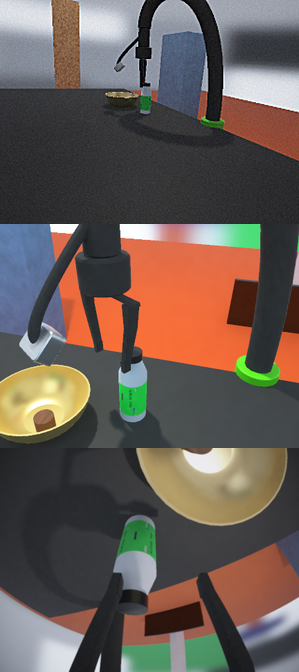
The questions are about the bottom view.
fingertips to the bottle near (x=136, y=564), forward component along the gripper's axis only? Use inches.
0.6
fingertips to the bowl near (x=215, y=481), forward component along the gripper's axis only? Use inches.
4.0
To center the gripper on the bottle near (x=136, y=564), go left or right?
left
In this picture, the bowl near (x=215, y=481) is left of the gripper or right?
right
